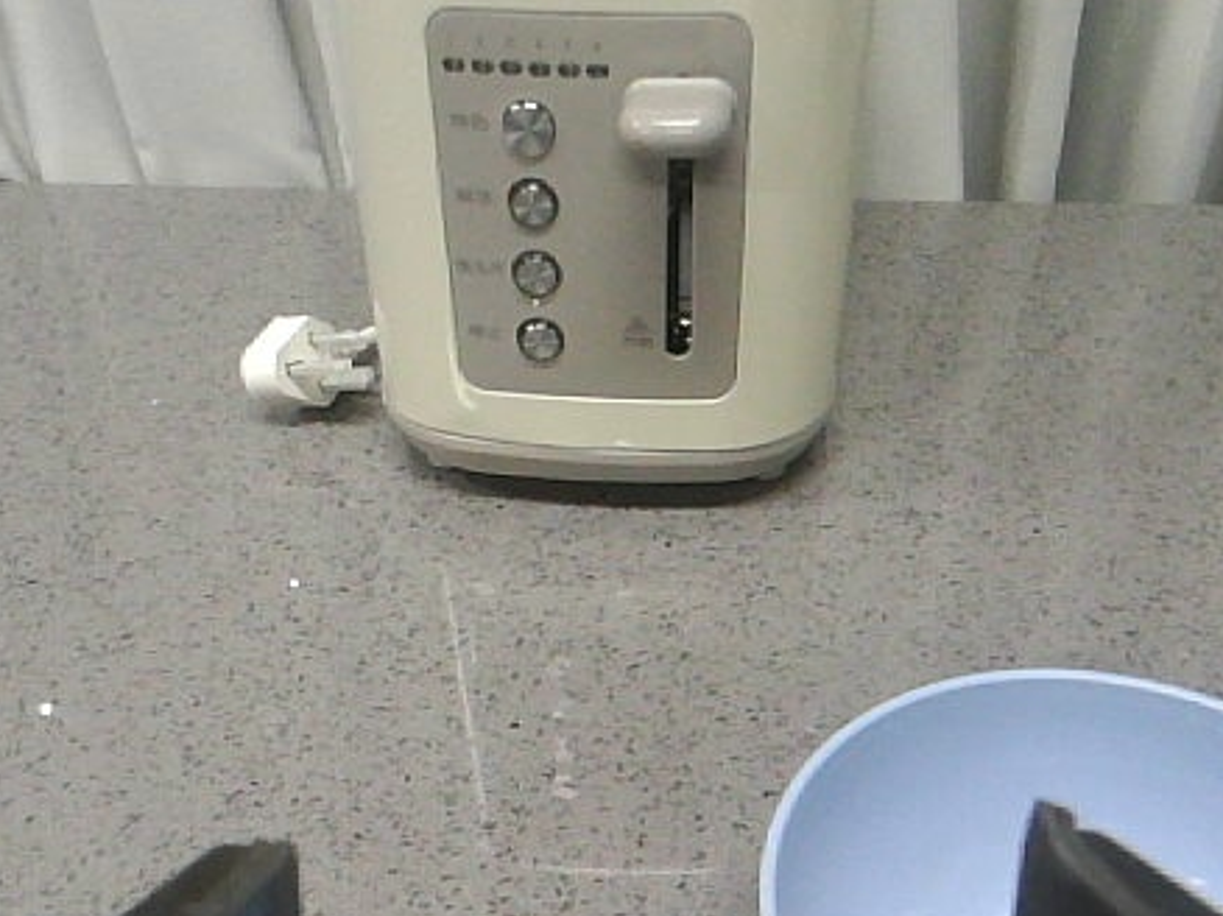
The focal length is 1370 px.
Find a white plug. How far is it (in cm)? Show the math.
Position in the image: (302, 361)
Opposite edges: (309, 316), (309, 406)
Span in the image = 406 - 316 = 90 px
Actual span ~ 3.1 cm
Distance = focal length * actual span / span in the image = 1370 * 3.1 / 90 = 47.2 cm
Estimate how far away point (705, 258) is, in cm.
38.2
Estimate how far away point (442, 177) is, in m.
0.374
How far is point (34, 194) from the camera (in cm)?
63.8
